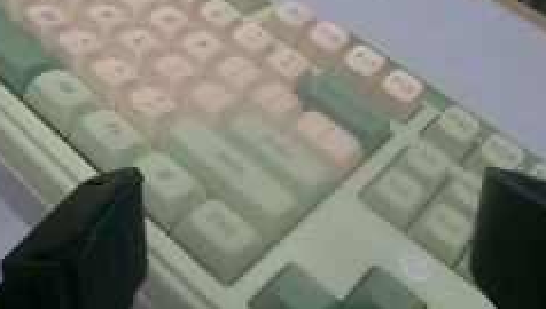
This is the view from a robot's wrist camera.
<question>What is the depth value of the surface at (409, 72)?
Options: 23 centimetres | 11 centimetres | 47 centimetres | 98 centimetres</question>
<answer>23 centimetres</answer>
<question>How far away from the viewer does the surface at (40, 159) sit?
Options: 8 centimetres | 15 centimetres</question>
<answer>15 centimetres</answer>
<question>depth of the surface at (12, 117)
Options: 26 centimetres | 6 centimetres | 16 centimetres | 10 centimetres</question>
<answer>16 centimetres</answer>
